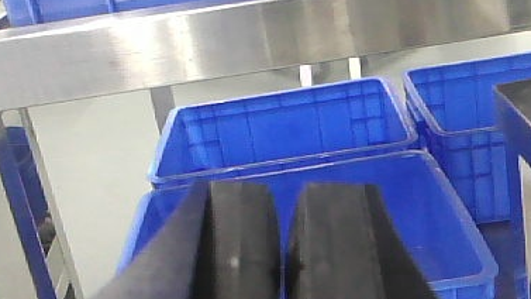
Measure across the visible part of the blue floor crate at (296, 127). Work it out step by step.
Real span ≈ 43.7 cm
Edges: (156, 150), (403, 111)
Apparent span = √((403 − 156)² + (150 − 111)²) = 250 px
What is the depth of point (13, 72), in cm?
56.0
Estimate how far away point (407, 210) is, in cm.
101.8
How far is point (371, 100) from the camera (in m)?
1.34
